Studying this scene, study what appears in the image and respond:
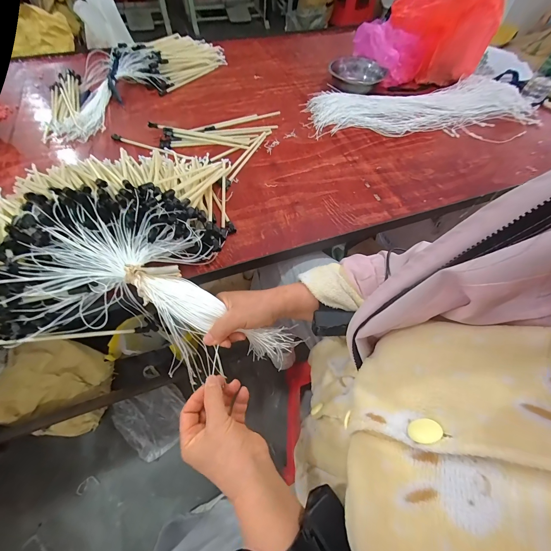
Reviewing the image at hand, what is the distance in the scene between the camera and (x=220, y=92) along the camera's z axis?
2.324 ft

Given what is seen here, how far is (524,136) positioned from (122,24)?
1920 millimetres

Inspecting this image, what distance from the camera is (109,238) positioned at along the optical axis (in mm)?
346

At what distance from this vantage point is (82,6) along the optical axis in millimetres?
1264

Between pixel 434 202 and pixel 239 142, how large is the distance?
0.433 meters

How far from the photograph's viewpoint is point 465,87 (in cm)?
71.4

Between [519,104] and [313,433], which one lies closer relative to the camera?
[313,433]

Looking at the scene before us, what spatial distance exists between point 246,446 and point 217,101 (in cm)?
78.7

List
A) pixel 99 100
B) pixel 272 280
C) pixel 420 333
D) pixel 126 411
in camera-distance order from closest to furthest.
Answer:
1. pixel 420 333
2. pixel 272 280
3. pixel 99 100
4. pixel 126 411

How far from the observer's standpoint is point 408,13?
2.168 feet

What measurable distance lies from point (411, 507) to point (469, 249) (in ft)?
0.578

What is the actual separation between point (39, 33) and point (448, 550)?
1.991 meters

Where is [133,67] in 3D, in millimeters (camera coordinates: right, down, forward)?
(-378, -556, 678)

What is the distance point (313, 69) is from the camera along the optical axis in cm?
78.5

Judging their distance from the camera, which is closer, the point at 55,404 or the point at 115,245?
the point at 115,245

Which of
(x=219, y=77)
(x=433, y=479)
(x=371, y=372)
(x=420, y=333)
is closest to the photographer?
(x=433, y=479)

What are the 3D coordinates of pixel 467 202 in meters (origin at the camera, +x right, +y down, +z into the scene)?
(0.382, -0.145, 0.506)

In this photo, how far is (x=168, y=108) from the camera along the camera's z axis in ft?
2.155

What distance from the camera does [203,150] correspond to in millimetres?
567

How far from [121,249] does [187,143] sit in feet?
1.117

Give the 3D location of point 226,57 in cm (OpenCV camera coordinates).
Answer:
(-15.6, -69.6, 81.2)

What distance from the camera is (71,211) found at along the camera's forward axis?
0.326m

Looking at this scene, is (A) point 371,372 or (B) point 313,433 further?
(B) point 313,433
